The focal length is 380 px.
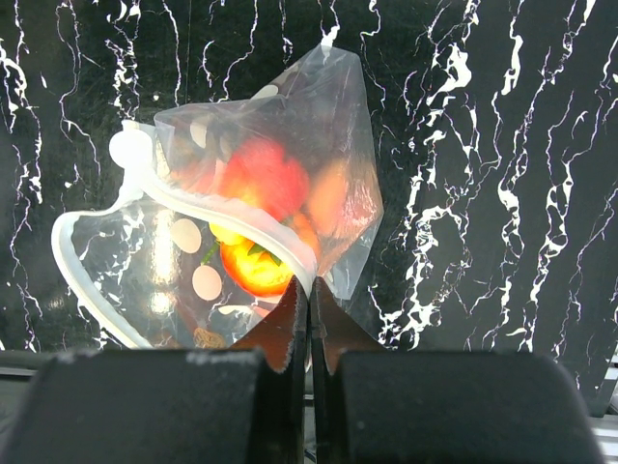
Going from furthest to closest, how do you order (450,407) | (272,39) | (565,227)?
(565,227), (272,39), (450,407)

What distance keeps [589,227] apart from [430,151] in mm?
199

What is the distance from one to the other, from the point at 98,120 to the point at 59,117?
0.121 ft

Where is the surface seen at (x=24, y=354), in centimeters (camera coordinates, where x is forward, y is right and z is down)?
(42.3, -32.6, 13.4)

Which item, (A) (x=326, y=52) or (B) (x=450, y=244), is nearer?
(A) (x=326, y=52)

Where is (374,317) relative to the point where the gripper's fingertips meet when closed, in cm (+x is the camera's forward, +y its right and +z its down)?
(27.5, 7.1, 7.2)

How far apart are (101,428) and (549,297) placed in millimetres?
491

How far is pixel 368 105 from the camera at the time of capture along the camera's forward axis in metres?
0.362

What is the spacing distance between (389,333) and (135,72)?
37.3 cm

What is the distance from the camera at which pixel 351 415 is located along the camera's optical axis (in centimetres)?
3.3

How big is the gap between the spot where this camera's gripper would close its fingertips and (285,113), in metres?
0.246

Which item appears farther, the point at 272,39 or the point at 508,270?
the point at 508,270

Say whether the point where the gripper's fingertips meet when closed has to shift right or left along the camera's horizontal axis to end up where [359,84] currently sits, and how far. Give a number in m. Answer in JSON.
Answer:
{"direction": "right", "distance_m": 0.046}

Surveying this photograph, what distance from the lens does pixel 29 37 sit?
0.336 m

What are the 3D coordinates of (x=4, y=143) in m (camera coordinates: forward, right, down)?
(0.360, -0.297, -0.089)

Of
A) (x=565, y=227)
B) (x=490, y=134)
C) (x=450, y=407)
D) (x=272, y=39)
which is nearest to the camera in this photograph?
(x=450, y=407)

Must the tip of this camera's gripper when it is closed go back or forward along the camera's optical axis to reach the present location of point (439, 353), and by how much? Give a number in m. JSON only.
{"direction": "back", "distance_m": 0.116}

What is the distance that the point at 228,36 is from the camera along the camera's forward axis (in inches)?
13.44

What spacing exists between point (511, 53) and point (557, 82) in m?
0.056

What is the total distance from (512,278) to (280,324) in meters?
0.395

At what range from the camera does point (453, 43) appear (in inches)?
13.76

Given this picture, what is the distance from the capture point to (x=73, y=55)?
1.119ft

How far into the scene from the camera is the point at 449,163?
380 millimetres

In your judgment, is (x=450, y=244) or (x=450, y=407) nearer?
(x=450, y=407)

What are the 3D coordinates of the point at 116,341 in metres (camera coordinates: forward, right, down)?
(0.422, -0.221, 0.119)

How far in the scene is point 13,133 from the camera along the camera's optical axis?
358 mm

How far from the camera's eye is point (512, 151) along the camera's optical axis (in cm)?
37.9
